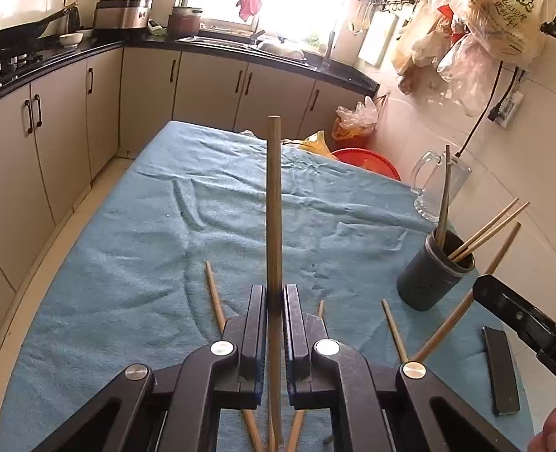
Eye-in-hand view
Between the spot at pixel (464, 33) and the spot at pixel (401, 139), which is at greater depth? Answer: spot at pixel (401, 139)
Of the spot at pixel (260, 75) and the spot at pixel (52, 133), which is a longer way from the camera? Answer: spot at pixel (260, 75)
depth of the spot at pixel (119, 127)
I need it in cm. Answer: 145.6
